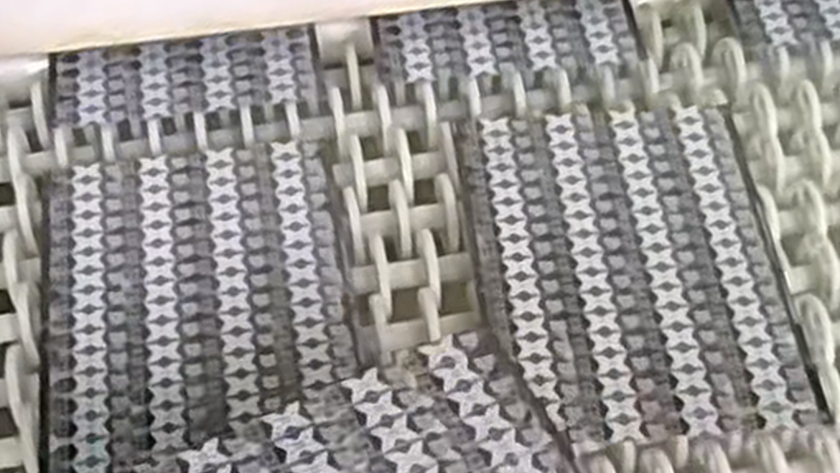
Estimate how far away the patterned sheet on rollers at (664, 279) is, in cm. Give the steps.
Opposite edges: (457, 129), (825, 416)
Actual span ≈ 22.1 cm
Span in pixels = √((825 − 457)² + (416 − 129)²) = 467 px
Focal length ≈ 1180 px
Depth = focal length × actual span ÷ span in pixels = 1180 × 22.1 ÷ 467 = 55.8 cm
